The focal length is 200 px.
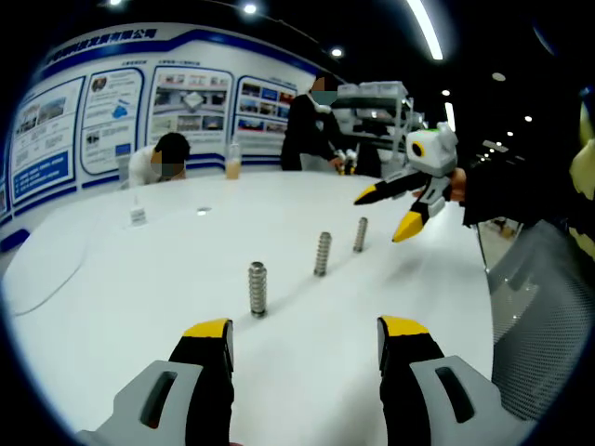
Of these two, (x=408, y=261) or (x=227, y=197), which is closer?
(x=408, y=261)

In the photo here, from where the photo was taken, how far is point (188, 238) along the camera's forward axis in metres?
0.304

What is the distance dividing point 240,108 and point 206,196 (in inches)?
77.52

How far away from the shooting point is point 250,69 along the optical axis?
1.773 metres

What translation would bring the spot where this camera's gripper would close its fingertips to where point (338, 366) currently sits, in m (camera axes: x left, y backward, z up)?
(-0.027, -0.015, -0.054)

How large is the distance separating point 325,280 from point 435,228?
0.456 meters

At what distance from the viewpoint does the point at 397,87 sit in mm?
1737

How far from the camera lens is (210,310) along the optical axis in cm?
17.2

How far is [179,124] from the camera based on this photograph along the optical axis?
5.037ft

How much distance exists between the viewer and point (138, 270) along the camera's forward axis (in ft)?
0.650

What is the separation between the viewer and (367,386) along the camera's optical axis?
0.110 m

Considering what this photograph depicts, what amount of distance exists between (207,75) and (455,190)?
238.2 cm

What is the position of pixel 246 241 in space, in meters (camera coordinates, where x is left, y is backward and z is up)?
(0.092, -0.321, -0.021)

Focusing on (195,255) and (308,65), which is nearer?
(195,255)

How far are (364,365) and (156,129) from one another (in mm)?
2226

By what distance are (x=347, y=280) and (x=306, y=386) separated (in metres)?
0.153

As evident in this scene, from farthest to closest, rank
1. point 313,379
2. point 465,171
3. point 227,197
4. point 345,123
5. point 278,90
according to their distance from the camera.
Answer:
point 345,123, point 278,90, point 227,197, point 465,171, point 313,379

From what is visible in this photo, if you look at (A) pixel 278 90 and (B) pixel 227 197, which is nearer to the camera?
(B) pixel 227 197

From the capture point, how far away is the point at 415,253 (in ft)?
1.093

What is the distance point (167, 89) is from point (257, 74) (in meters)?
1.143

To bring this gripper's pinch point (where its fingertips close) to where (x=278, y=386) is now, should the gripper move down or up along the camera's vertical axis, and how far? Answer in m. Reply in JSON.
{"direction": "down", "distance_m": 0.058}

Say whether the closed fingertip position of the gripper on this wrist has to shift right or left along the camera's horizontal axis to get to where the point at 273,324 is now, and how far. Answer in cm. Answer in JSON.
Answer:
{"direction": "left", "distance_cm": 3.0}

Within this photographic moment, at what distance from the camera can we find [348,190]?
87.7 cm

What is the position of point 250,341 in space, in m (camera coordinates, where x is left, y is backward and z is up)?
(0.045, -0.147, -0.098)

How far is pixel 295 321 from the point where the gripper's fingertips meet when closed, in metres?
0.069

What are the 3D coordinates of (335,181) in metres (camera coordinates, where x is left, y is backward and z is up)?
(-0.187, -1.081, 0.263)

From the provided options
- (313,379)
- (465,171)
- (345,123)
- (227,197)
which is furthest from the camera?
(345,123)
